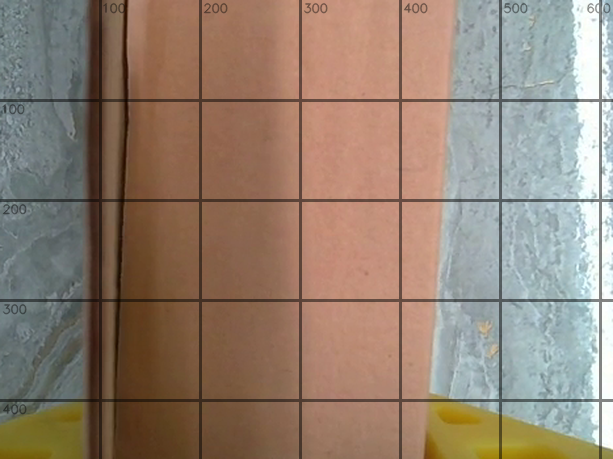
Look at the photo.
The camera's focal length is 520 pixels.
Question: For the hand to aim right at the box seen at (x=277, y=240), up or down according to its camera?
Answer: Shift up, then it points at the box seen at (x=277, y=240).

